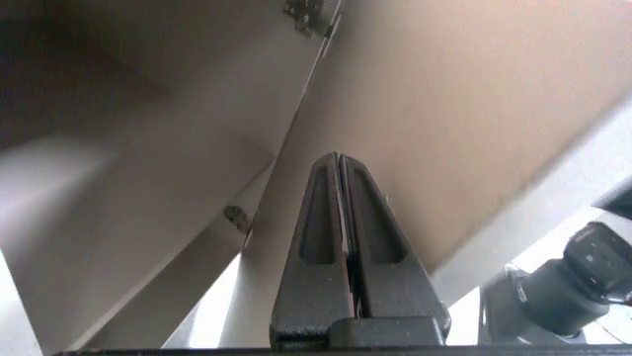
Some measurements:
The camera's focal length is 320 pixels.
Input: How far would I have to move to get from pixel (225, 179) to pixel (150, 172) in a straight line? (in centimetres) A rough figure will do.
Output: 9 cm.
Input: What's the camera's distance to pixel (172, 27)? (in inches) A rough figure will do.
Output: 19 in.
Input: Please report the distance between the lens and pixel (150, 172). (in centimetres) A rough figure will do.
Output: 41 cm.
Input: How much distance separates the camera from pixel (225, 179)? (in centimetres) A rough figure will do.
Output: 45 cm.
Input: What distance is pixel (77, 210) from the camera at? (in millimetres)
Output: 334 mm.
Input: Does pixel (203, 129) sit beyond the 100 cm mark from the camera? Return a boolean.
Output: False
